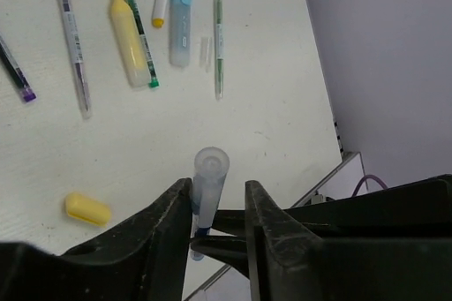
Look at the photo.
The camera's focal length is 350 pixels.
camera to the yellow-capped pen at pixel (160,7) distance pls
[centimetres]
about 39.8 centimetres
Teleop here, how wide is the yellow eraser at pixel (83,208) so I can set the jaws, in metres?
about 0.020 metres
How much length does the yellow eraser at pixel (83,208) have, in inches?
about 1.7 inches
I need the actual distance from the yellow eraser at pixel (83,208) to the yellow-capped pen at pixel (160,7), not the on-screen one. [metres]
about 0.238 metres
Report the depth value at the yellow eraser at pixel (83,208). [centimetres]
about 31.7 centimetres
